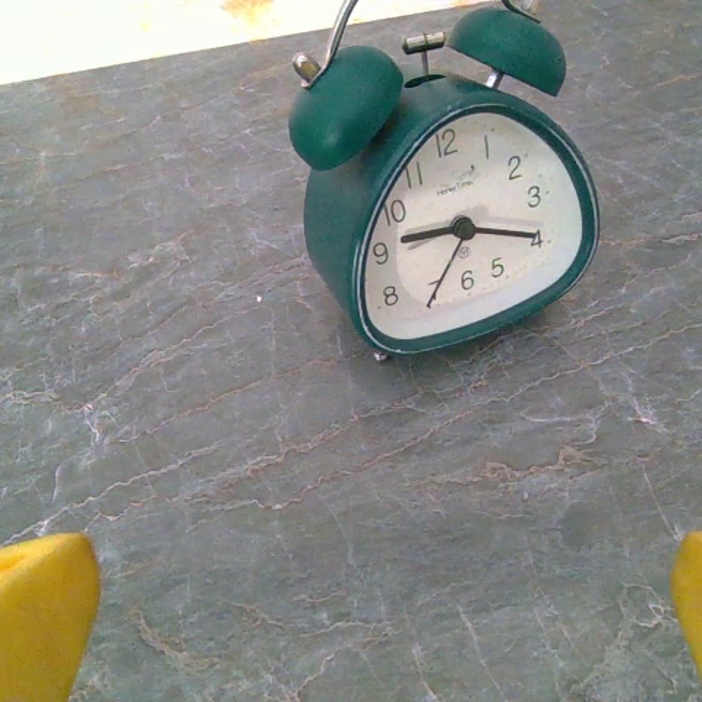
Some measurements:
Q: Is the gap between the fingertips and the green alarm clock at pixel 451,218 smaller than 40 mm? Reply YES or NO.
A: NO
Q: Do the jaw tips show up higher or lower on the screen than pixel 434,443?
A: lower
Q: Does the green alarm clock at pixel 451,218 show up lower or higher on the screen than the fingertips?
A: higher
